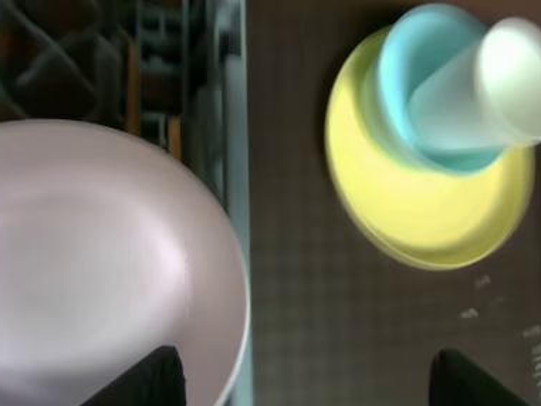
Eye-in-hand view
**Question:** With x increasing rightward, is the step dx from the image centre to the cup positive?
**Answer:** Yes

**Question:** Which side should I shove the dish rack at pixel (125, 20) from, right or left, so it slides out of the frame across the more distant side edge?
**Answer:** Left

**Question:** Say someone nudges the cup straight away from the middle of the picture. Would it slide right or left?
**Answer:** Right

